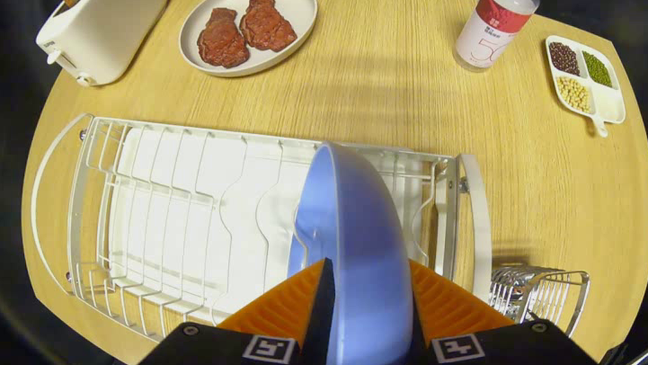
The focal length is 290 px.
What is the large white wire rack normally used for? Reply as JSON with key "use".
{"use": "holding and drying dishes"}
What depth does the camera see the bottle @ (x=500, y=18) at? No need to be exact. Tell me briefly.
About 201 millimeters from the camera.
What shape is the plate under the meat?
The plate is round.
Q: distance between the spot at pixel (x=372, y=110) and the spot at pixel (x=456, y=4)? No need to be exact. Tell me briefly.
Around 251 millimeters.
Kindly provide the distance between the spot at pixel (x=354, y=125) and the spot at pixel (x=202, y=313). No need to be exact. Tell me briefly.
About 288 millimeters, straight-line.
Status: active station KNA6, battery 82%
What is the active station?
KNA6
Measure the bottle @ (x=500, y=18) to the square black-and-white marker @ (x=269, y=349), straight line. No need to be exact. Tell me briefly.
About 323 millimeters.
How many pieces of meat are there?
Two pieces
